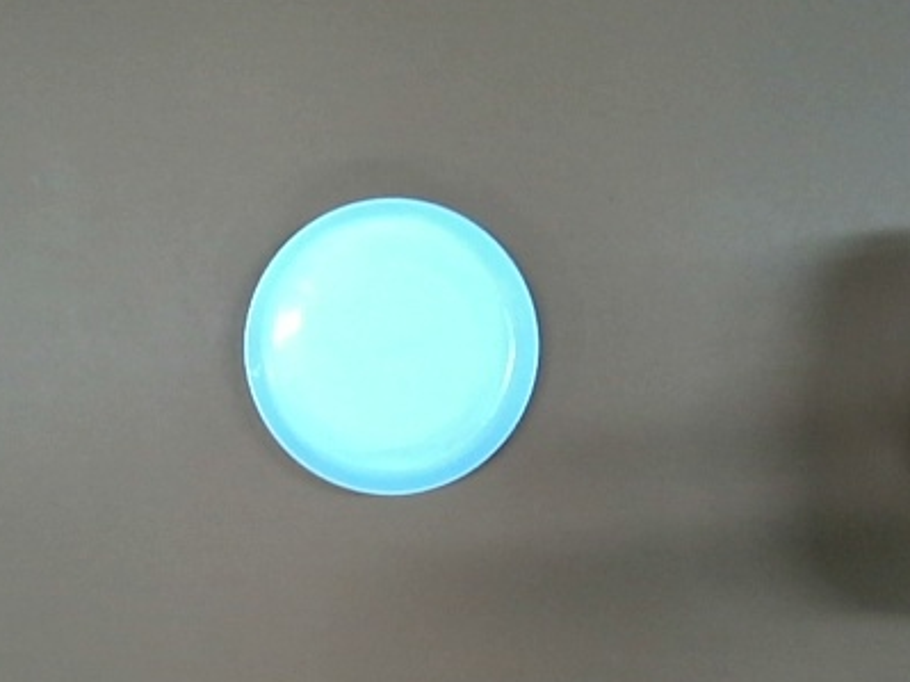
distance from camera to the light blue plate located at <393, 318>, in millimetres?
about 567 millimetres
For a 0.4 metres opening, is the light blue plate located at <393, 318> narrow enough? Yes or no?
yes
